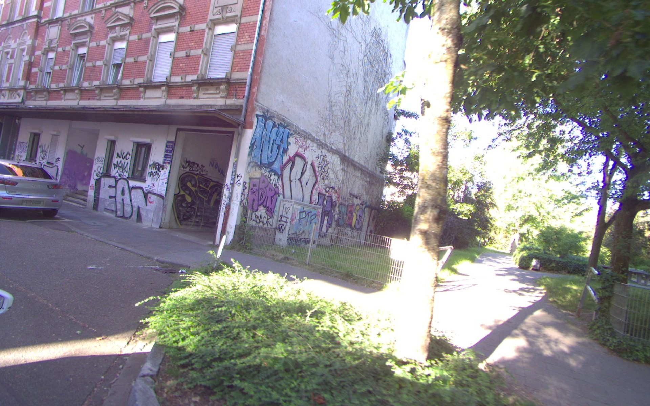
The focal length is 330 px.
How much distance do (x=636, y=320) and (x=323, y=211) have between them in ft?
32.5

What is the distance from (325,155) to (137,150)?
703 cm

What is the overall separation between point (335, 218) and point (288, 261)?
21.0 ft

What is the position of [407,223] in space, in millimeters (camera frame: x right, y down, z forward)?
(4997, 651, 20741)

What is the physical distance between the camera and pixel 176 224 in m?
11.7

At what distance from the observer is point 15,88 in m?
17.2

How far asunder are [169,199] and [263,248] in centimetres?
411

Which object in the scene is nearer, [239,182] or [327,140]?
[239,182]

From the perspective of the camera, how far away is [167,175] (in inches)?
441

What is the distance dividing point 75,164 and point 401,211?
16.5 meters

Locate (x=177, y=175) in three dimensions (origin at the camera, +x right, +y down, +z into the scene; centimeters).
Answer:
(-508, -122, 1140)

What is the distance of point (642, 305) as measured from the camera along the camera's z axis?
310 inches

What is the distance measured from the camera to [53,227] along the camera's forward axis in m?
8.99

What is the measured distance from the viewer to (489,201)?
31.9 m

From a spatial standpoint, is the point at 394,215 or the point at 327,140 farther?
the point at 394,215

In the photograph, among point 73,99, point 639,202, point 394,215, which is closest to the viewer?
point 639,202

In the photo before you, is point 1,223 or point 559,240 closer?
point 1,223

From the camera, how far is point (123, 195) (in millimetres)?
12257

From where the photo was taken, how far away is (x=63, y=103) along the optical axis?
15.0 meters

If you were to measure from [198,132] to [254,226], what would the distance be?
3442 mm

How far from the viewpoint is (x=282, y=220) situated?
11199 mm

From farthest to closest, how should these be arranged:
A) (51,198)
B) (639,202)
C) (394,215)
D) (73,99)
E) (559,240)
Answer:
1. (559,240)
2. (394,215)
3. (73,99)
4. (639,202)
5. (51,198)

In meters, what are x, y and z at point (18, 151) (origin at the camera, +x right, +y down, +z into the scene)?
(-15.48, -2.96, 16.80)
